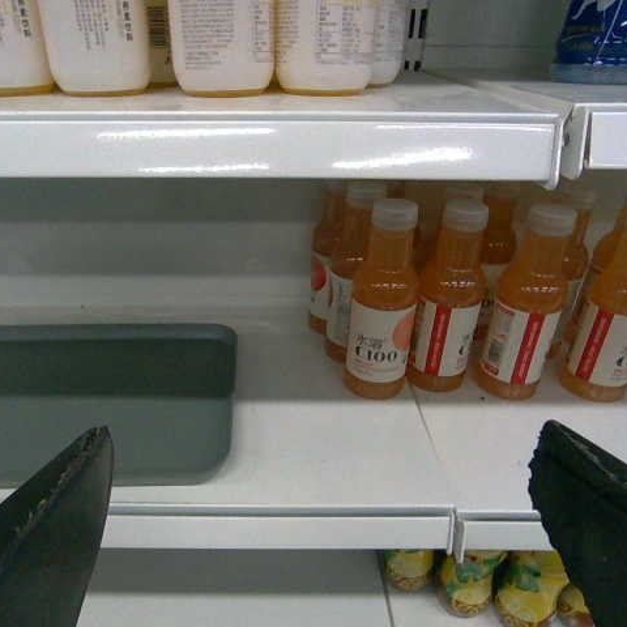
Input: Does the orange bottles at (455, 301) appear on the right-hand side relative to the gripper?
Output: Yep.
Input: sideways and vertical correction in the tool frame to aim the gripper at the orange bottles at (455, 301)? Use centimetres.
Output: Right 16.4 cm, then down 16.1 cm.
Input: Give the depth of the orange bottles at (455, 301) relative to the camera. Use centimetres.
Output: 49.7 cm.
